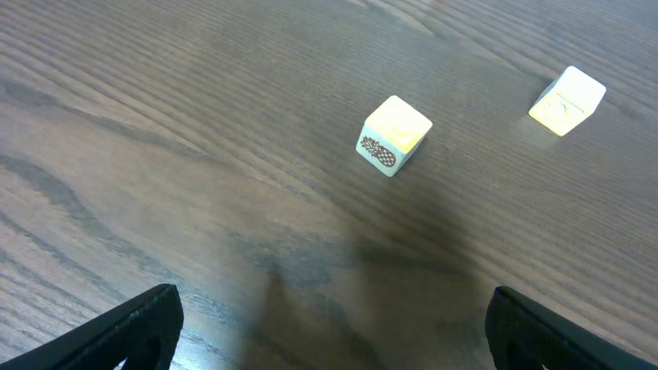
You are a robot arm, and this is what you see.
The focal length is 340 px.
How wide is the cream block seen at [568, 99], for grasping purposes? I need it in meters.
0.031 meters
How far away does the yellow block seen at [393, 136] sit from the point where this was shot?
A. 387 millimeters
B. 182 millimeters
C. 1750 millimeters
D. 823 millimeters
B. 182 millimeters
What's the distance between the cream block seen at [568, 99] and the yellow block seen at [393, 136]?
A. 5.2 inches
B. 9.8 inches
A. 5.2 inches
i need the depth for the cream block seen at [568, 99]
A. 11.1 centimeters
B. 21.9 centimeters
B. 21.9 centimeters
